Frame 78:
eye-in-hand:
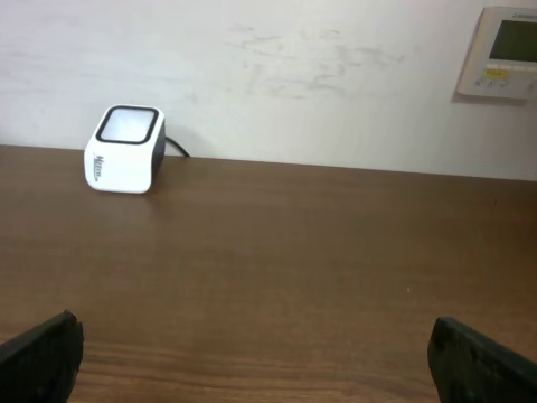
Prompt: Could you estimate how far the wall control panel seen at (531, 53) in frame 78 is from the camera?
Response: Maybe 570mm.

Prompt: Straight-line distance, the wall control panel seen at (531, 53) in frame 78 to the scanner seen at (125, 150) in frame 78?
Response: 623mm or so.

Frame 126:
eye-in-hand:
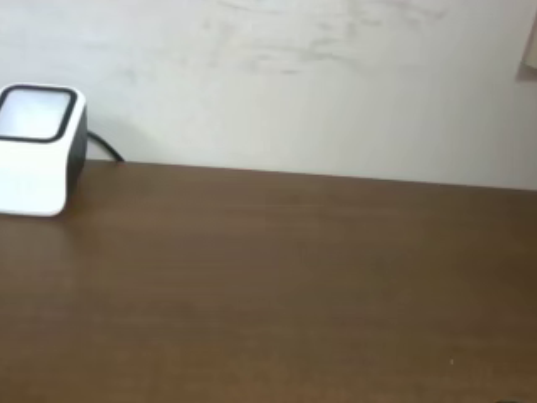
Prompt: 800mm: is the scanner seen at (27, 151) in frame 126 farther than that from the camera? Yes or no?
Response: no

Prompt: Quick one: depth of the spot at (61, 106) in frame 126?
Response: The spot at (61, 106) in frame 126 sits about 517mm away.

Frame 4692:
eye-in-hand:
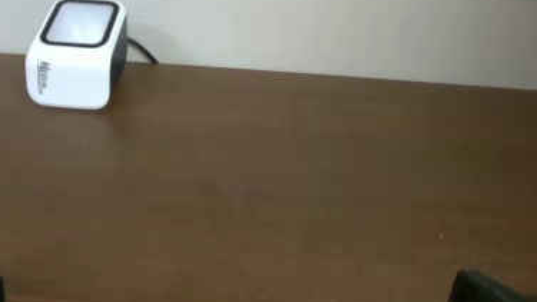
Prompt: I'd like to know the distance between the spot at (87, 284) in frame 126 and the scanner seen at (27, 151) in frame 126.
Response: About 142mm apart.

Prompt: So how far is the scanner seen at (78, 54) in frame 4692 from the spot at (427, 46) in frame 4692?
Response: Straight line: 437mm.

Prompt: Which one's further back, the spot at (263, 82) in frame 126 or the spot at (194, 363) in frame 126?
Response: The spot at (263, 82) in frame 126 sits farther back.

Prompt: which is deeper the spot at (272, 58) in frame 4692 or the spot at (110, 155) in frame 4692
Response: My answer is the spot at (272, 58) in frame 4692.

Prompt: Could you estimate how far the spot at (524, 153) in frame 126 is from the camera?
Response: Estimated at 668mm.

